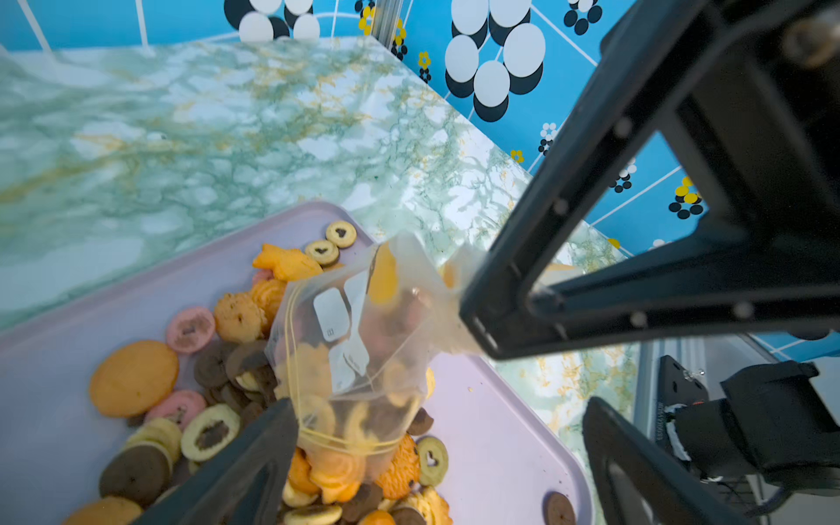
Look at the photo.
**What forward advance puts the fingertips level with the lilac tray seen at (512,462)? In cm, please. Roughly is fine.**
9 cm

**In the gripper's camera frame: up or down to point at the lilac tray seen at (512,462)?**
Down

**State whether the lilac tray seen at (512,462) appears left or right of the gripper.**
Right

